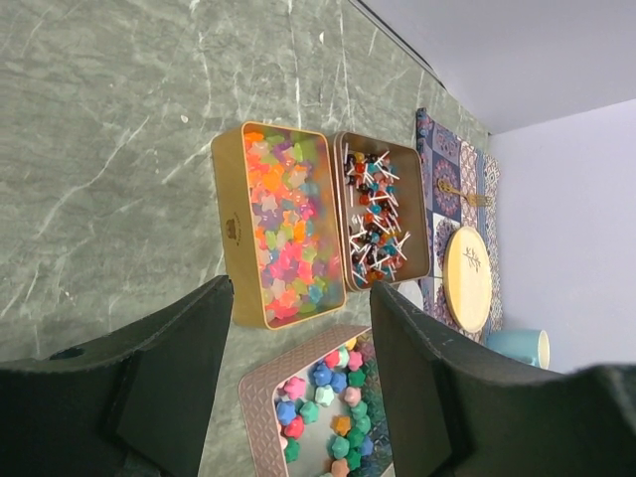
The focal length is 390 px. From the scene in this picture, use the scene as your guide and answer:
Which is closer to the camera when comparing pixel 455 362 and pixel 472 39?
pixel 455 362

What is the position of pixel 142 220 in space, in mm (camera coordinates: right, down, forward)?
(-144, -17, 321)

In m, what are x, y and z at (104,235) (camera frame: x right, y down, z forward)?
(-0.164, -0.005, 0.299)

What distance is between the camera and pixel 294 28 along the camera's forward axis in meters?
0.473

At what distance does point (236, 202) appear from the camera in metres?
0.354

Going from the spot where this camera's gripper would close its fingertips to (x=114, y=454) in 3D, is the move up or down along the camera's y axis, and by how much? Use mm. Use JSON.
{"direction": "down", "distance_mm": 21}

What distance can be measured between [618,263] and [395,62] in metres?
0.607

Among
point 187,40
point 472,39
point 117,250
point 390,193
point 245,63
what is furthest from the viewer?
point 472,39

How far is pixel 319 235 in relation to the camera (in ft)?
1.471

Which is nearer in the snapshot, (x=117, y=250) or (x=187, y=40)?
(x=117, y=250)

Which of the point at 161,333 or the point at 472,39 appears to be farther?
the point at 472,39

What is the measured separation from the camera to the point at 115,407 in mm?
66

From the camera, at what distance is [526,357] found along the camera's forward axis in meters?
0.756

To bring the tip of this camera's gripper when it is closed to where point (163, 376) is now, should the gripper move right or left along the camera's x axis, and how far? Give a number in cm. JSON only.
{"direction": "left", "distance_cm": 2.8}

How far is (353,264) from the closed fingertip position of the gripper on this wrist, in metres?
0.353

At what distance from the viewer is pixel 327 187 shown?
0.428 metres

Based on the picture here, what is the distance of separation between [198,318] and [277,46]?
1.389 ft

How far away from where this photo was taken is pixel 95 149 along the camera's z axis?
299 mm

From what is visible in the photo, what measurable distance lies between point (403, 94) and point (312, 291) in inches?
16.11

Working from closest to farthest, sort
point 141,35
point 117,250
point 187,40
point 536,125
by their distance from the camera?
point 117,250 → point 141,35 → point 187,40 → point 536,125

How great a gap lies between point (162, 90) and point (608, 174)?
2.896ft

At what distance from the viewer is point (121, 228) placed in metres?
0.309

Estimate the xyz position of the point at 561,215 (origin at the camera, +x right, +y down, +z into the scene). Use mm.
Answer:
(548, -58, 861)

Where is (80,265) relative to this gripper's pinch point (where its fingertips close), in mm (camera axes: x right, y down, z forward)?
(-168, 1, 136)

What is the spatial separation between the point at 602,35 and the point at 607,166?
0.295 m

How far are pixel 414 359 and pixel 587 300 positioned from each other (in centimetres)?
91.3

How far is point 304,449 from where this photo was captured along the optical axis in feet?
1.395
